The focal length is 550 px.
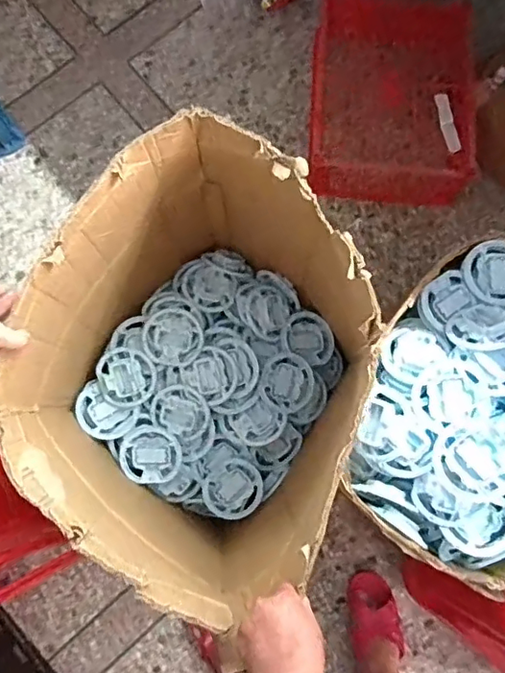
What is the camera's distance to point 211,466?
102.6cm

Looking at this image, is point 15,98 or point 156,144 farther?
point 15,98

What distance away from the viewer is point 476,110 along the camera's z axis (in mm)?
1303

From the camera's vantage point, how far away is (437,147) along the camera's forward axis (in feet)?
4.39

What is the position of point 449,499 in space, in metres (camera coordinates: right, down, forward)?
(0.275, 0.228, 0.751)

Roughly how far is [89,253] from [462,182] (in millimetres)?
948

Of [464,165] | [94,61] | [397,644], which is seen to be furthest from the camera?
[94,61]

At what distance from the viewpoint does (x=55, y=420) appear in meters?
0.88

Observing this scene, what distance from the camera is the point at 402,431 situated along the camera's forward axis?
0.78 m

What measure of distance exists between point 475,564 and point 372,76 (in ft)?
3.58

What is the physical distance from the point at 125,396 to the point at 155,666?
0.62 metres

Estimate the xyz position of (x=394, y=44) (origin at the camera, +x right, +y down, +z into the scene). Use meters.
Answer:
(0.333, -0.685, 1.294)

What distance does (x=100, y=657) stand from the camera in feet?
3.82

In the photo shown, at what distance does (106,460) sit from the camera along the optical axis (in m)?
0.97

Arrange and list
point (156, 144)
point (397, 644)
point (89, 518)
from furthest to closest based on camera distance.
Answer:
point (397, 644), point (89, 518), point (156, 144)

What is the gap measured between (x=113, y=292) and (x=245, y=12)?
0.96 m

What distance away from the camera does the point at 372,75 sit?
1.32 meters

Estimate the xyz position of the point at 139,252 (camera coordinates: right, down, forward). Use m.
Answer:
(-0.178, -0.133, 0.881)

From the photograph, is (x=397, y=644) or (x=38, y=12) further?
(x=38, y=12)

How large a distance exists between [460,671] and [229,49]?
1.58 m

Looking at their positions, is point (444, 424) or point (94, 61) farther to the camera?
point (94, 61)

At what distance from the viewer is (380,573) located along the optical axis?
1.19 m

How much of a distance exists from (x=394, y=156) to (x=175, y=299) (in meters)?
0.70
